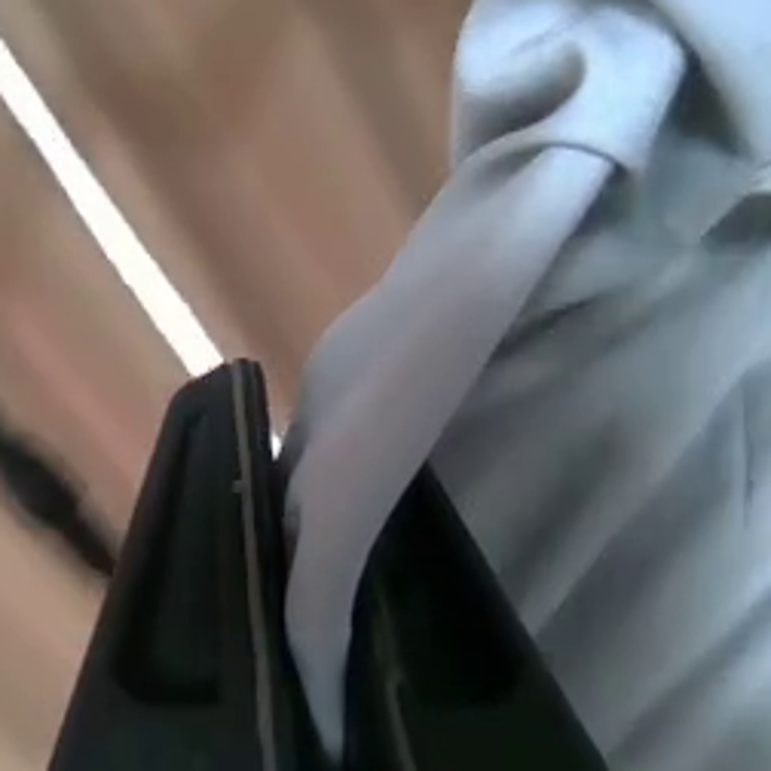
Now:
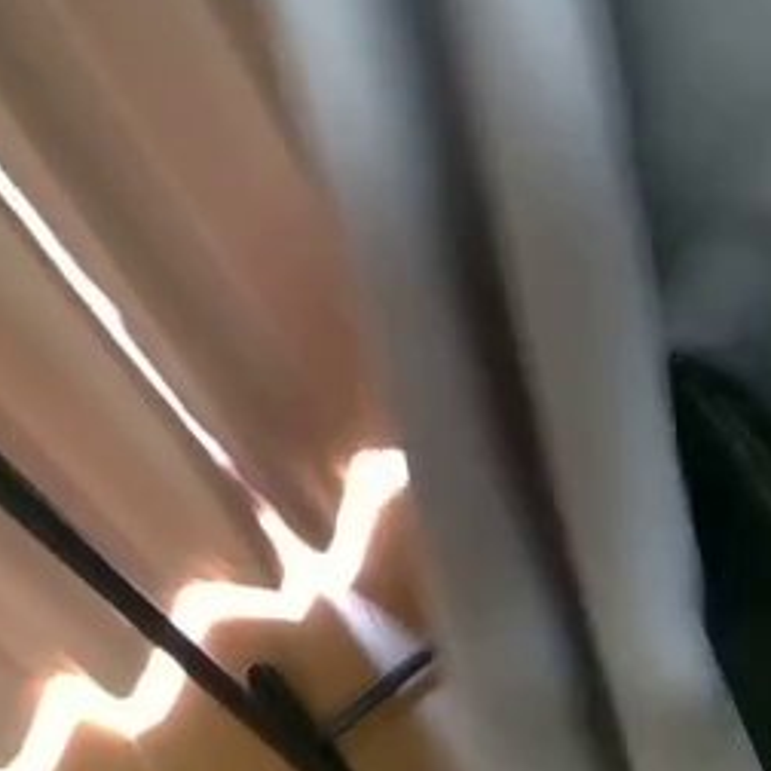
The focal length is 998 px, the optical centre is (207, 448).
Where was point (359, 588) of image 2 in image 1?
hidden
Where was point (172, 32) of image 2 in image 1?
[368, 228]
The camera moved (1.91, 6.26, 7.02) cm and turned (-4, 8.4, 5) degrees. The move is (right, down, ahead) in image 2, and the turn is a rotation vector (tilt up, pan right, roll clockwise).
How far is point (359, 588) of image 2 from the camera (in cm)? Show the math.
Same point in image 1: hidden, so can't triangulate
Estimated depth ≈ 107.9 cm
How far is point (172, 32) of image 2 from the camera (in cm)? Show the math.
Same point in image 1: (368, 228)
Lens distortion: small
Without the rotation = (368, 228) rotated by (4, -8.4, -5) degrees = (199, 150)
Shift in y = 150 − 32 = 118 px
Pixels from centre = 150 − 448 = -298 px
Depth = (focal length × move down − pixels from centre × move ahead) ÷ shift = (998 × 6.26 − (-298) × 7.02) ÷ 118 = (6247.48 − (-2091.96)) ÷ 118 = 8339.44 ÷ 118 = 70.7 cm
